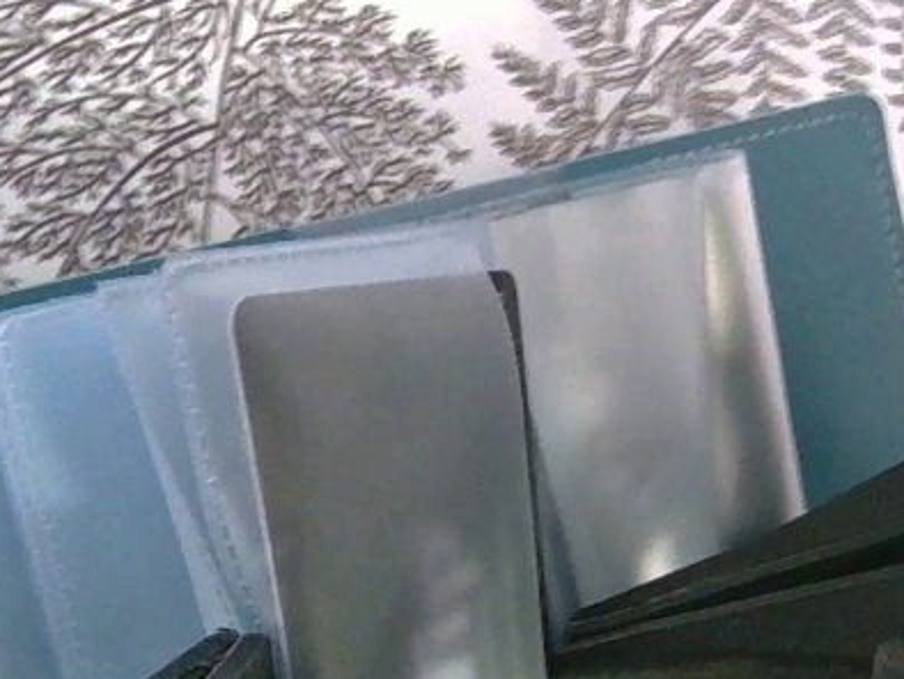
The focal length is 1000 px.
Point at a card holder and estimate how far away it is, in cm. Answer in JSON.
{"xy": [88, 494], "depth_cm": 9.5}
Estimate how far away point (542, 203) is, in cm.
13.5
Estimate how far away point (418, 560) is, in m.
0.108
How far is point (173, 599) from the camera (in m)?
0.096
